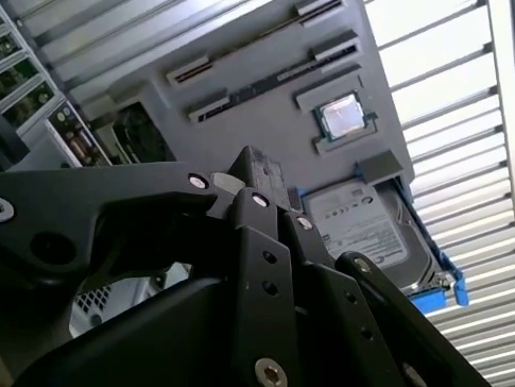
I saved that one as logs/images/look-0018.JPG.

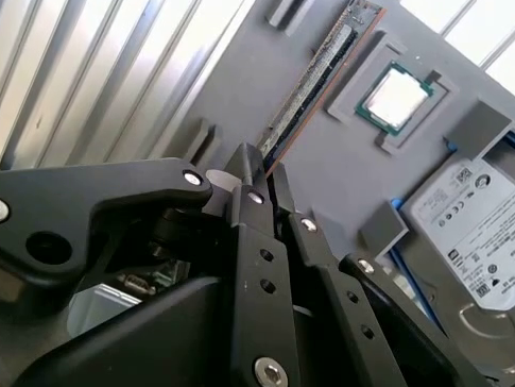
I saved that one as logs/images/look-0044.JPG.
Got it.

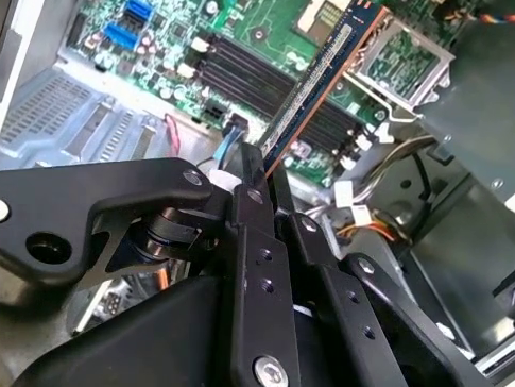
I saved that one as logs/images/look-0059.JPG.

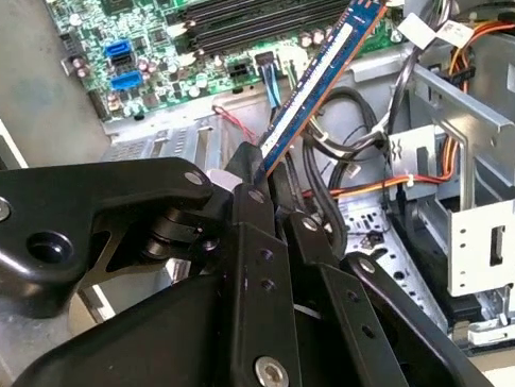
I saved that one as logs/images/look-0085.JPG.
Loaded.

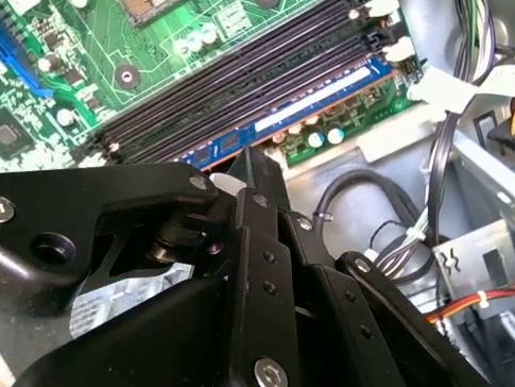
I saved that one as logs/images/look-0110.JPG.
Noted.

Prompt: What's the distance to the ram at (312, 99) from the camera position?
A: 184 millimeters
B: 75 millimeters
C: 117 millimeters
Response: A: 184 millimeters

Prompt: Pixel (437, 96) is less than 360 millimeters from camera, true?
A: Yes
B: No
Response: A: Yes

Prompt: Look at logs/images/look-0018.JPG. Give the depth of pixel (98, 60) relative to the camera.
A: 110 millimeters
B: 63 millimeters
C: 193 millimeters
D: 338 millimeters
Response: D: 338 millimeters

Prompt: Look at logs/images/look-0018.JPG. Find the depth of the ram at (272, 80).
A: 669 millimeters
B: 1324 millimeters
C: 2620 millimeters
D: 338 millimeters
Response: D: 338 millimeters

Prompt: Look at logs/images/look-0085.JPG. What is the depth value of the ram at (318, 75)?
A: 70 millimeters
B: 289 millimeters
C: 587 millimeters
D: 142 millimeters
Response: D: 142 millimeters

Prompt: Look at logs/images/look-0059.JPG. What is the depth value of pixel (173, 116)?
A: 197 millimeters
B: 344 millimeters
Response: B: 344 millimeters

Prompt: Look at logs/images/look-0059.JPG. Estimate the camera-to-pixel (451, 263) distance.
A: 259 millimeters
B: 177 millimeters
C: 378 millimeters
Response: C: 378 millimeters

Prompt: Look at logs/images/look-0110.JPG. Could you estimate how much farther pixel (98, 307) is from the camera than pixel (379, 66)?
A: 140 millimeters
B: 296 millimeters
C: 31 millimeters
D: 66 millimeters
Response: D: 66 millimeters

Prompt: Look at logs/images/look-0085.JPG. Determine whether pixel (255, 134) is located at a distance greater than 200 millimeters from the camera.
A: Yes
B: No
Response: A: Yes

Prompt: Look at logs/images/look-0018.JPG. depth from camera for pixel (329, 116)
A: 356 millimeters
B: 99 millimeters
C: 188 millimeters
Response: A: 356 millimeters

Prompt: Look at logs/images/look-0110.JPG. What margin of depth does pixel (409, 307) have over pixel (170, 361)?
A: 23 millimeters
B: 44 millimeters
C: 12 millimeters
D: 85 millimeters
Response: B: 44 millimeters

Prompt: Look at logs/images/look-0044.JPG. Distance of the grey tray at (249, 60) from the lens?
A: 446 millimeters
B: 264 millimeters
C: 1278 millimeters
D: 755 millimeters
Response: B: 264 millimeters

